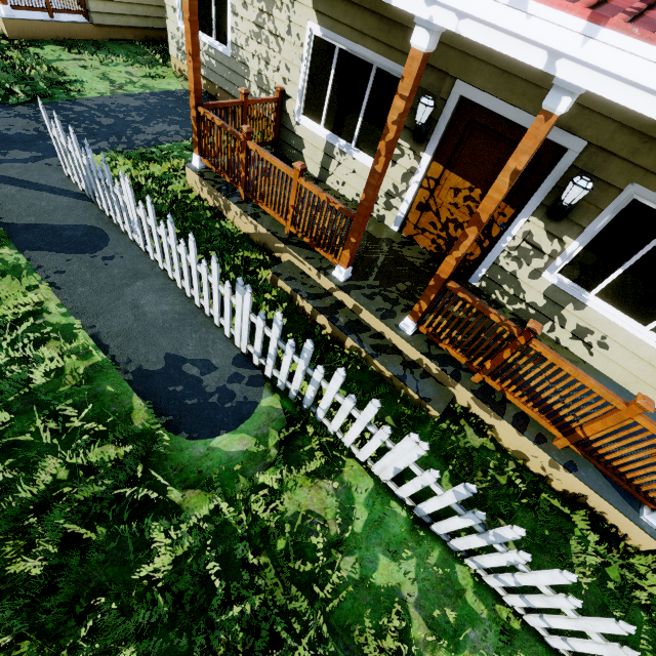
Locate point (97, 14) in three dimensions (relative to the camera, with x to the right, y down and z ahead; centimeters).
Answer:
(-615, -837, 877)

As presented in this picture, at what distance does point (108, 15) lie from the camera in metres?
8.92

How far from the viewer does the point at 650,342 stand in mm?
4191

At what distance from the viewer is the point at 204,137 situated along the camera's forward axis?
207 inches

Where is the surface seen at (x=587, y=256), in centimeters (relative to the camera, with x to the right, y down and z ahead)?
(335, -92, 423)

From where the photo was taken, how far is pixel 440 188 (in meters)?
5.04

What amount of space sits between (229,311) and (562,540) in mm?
4352

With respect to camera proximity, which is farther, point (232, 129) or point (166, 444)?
point (232, 129)

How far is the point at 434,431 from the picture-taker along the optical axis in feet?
13.0

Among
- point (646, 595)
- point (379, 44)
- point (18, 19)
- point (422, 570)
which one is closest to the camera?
point (422, 570)

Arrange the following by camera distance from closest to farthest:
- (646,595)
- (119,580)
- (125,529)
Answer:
(119,580), (125,529), (646,595)

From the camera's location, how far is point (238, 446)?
3.49 m

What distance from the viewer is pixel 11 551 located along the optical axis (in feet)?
8.17

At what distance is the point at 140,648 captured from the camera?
2350 millimetres

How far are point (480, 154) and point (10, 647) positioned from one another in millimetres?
6690

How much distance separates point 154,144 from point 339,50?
13.0ft

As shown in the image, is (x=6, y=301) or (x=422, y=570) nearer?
(x=422, y=570)

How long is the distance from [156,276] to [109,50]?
28.1ft

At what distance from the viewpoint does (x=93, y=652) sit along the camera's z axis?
7.44 ft

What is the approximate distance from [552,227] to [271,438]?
14.5ft

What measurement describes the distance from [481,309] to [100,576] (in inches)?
166

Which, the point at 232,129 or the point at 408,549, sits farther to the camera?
the point at 232,129

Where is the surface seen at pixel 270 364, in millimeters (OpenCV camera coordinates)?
(-679, 427, 3846)
